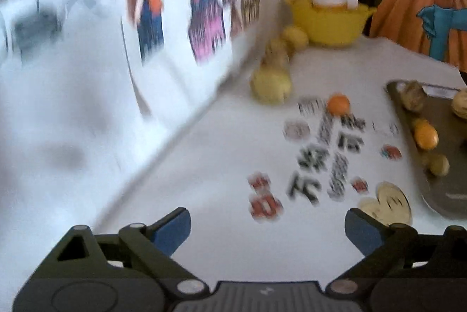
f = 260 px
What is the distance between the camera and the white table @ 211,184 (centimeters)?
I'd say 26.8cm.
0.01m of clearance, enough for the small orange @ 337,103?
no
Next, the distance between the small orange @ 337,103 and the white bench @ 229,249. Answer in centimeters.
It comes to 24.2cm.
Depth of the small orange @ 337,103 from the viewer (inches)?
Depth: 13.9in.
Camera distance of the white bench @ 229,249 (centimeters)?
About 21.5cm.
